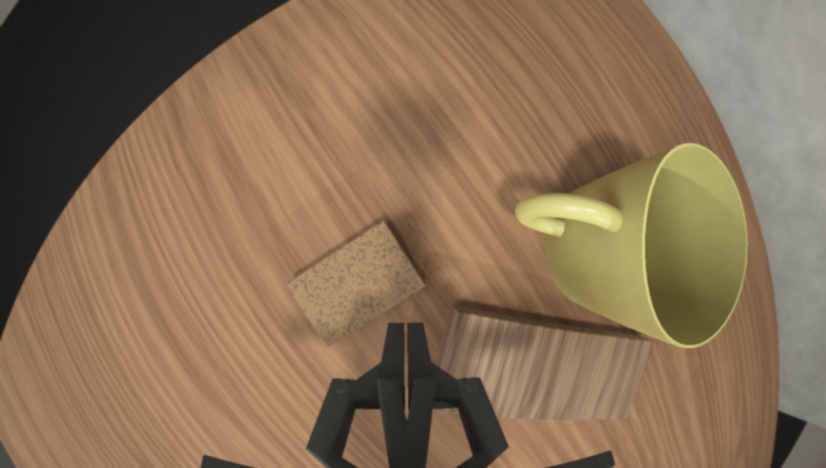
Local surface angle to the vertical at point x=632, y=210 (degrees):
1
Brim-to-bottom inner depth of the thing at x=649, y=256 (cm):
9
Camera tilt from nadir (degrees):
4
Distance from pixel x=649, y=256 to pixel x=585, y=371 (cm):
9
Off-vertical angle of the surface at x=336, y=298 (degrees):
90
